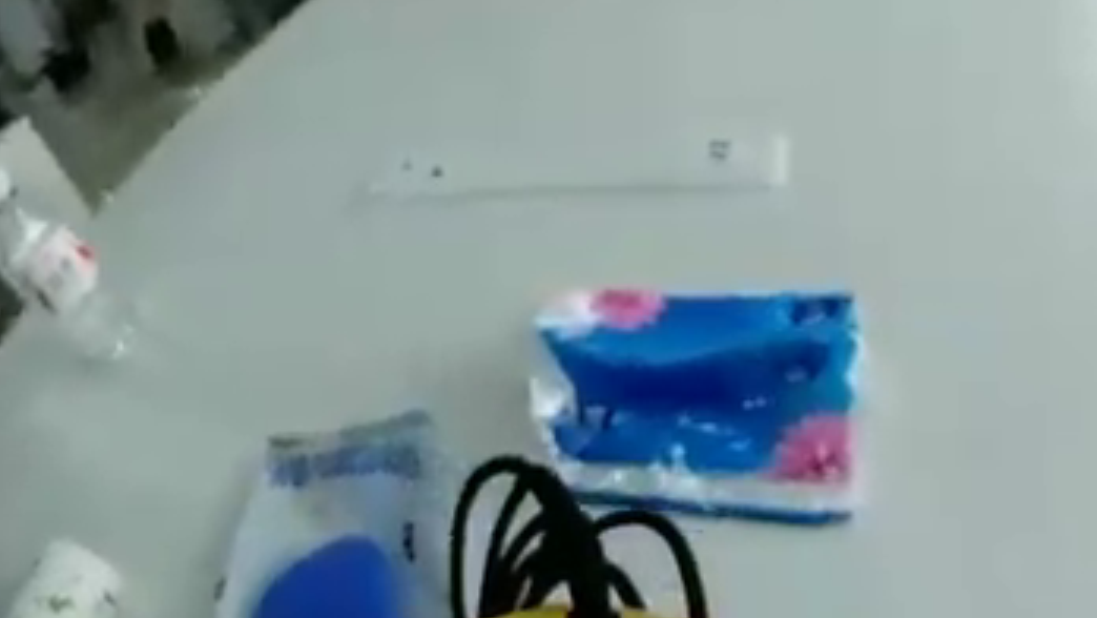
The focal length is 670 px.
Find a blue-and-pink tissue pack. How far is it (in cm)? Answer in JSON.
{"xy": [695, 405], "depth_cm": 26.6}
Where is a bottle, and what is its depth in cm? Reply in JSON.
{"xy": [52, 256], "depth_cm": 34.9}
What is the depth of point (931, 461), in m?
0.238
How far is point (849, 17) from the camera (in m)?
0.481
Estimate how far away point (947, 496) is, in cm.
22.7
